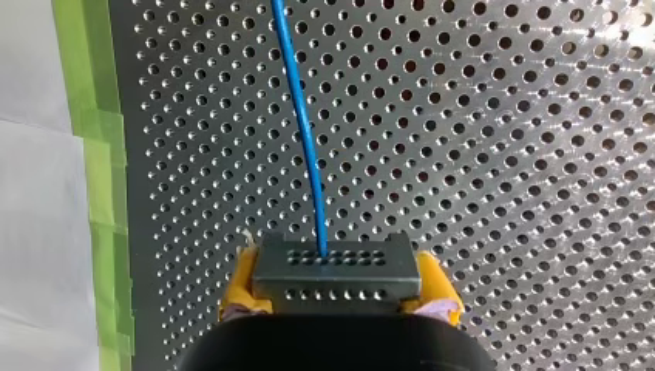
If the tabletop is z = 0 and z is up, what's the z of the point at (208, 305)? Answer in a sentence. It's 0.0 cm up.
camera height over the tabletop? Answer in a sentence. It's 34.5 cm up.
